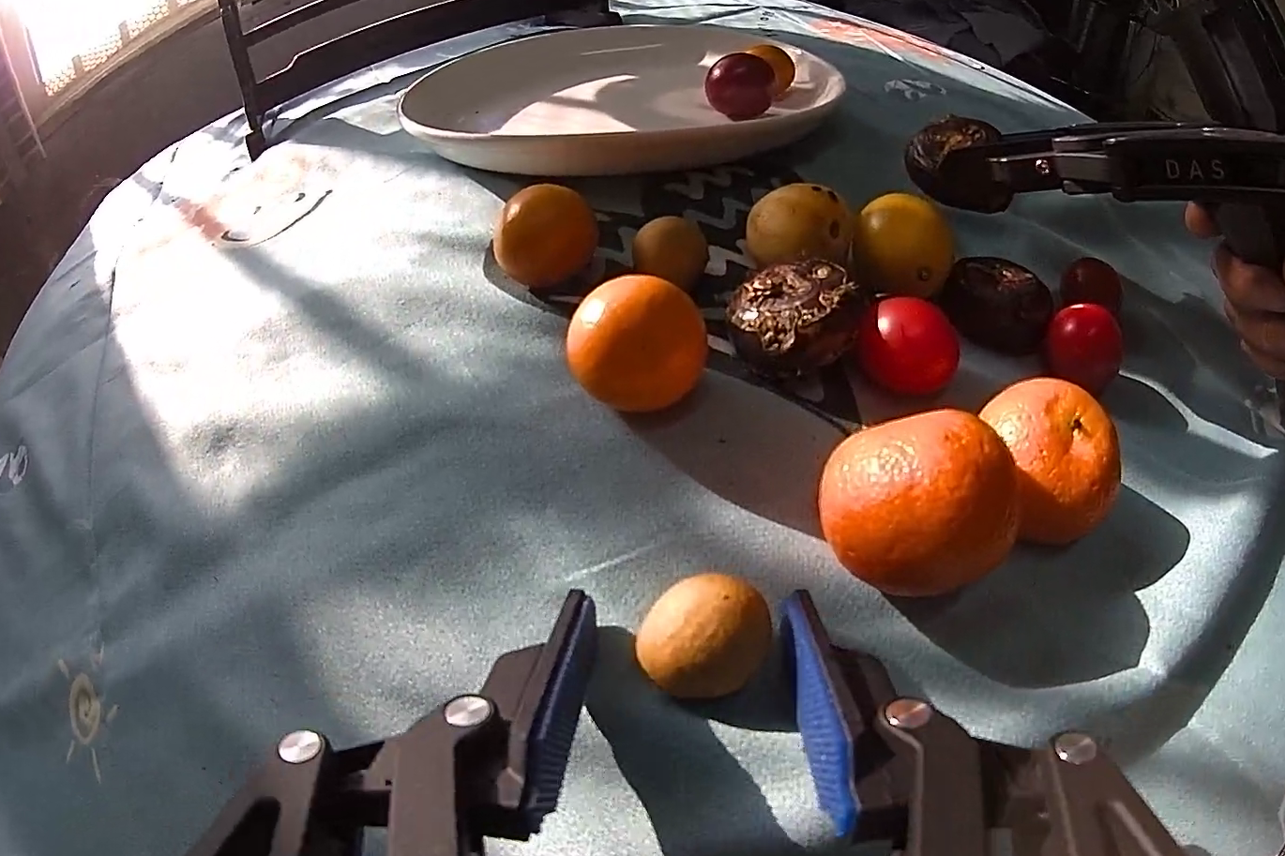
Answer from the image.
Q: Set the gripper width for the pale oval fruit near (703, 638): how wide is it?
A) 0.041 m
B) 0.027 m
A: B
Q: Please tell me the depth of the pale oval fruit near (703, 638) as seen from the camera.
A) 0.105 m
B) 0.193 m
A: A
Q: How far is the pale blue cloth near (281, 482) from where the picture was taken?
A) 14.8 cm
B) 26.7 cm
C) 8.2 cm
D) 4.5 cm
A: A
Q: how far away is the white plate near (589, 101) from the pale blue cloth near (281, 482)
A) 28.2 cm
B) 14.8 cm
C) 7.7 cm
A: A
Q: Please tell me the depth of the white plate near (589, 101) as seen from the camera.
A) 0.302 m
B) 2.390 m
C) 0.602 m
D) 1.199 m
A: A
